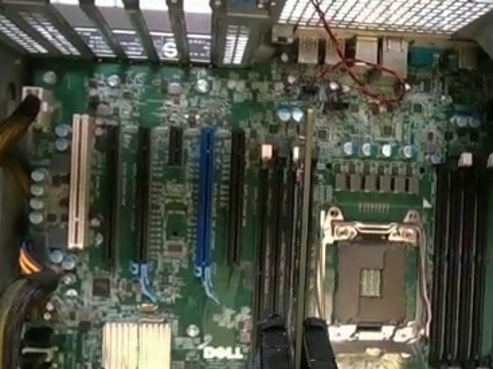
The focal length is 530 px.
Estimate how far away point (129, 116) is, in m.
0.35
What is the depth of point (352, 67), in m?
0.35
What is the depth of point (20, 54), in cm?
33.7
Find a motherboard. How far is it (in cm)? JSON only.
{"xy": [180, 180], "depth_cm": 35.5}
